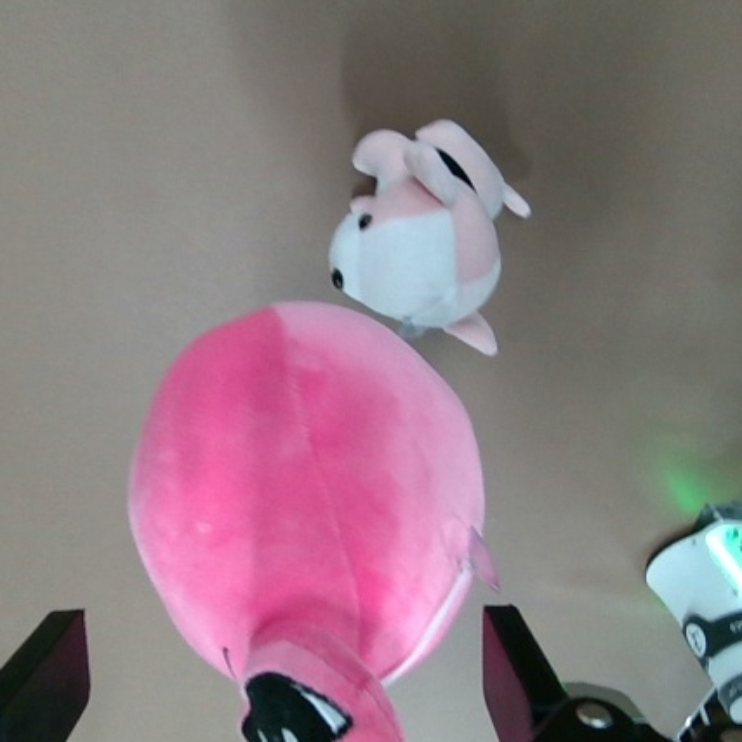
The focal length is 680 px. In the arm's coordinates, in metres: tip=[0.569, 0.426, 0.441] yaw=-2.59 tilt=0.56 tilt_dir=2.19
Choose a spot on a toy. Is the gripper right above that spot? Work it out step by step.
Toy: pixel (310, 494)
Going straight down, the gripper lands at: (282, 352)
Offset right in the image ~ 0.007 m
Offset up in the image ~ -0.019 m
Image right, in the arm's axes = (cos(yaw), sin(yaw)) = (cos(-2.59), sin(-2.59)) = (-0.852, -0.524)
Image up, in the arm's axes = (-sin(yaw), cos(yaw)) = (0.524, -0.852)
Move = offset right * image right + offset up * image up = 0.007 * (-0.852, -0.524) + (-0.019) * (0.524, -0.852) = (-0.016, 0.013) m
Target = tip + move = (0.569, 0.426) + (-0.016, 0.013) = (0.553, 0.439) m
Length of the move = sqrt((-0.016)**2 + 0.013**2) = 0.021 m
Lined up (within 0.02 m)? 0.021 >= 0.02, so no
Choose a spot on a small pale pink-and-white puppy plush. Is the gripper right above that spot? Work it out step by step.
Small pale pink-and-white puppy plush: pixel (421, 249)
Going straight down, the gripper lands at: (282, 352)
Offset right in the image ~ 0.087 m
Offset up in the image ~ -0.062 m, after correcting for the viewing angle (in raw pixels, the point is above the landing spot)
Image right, in the arm's axes = (cos(yaw), sin(yaw)) = (cos(-2.59), sin(-2.59)) = (-0.852, -0.524)
Image up, in the arm's axes = (-sin(yaw), cos(yaw)) = (0.524, -0.852)
Move = offset right * image right + offset up * image up = 0.087 * (-0.852, -0.524) + (-0.062) * (0.524, -0.852) = (-0.107, 0.007) m
Target = tip + move = (0.569, 0.426) + (-0.107, 0.007) = (0.462, 0.433) m
Length of the move = sqrt((-0.107)**2 + 0.007**2) = 0.107 m
Lined up (within 0.02 m)? 0.107 >= 0.02, so no
